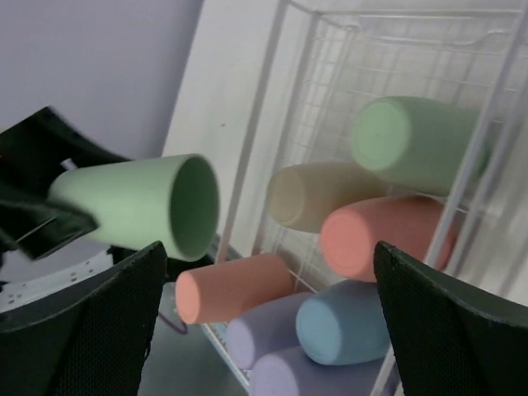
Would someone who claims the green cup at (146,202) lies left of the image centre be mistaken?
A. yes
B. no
B. no
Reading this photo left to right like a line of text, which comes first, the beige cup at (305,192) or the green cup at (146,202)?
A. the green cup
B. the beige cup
A. the green cup
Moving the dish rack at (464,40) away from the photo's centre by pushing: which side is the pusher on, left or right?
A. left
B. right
A. left
